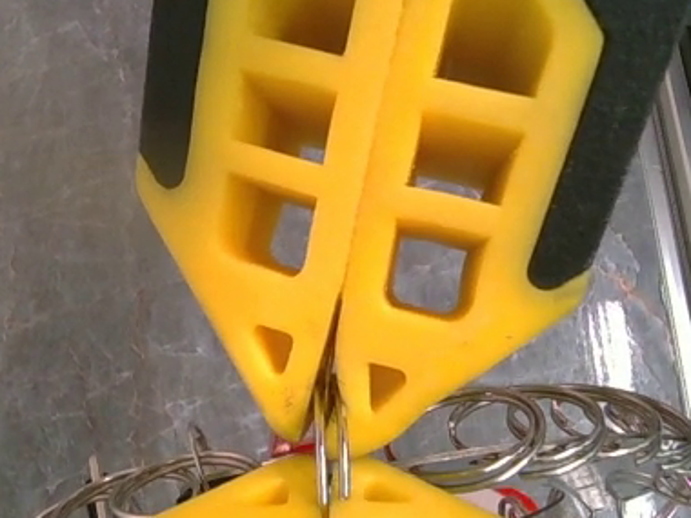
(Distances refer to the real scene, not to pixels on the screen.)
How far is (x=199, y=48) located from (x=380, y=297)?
3.4cm

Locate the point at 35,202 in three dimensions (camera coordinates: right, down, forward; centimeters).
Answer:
(-14.3, -2.6, 32.4)

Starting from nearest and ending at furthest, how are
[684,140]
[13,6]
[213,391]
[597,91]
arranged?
[597,91], [213,391], [684,140], [13,6]

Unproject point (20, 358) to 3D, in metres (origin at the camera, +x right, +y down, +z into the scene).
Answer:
(-0.134, 0.041, 0.290)

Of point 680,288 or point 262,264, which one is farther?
point 680,288

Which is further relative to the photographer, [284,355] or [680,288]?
[680,288]

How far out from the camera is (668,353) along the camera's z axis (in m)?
0.293

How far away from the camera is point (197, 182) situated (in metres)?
0.081

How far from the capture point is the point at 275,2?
0.078 m

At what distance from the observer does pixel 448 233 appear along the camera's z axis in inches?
3.14

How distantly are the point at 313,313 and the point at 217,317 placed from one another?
12 mm

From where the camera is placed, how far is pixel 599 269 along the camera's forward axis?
308 millimetres

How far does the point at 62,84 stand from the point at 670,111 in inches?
11.79

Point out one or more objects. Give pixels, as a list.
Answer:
- key ring (597, 428)

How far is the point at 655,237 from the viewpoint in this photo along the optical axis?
1.037 ft

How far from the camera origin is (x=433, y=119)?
75 millimetres

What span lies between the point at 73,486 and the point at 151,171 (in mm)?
225

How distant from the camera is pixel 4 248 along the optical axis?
31.3 cm
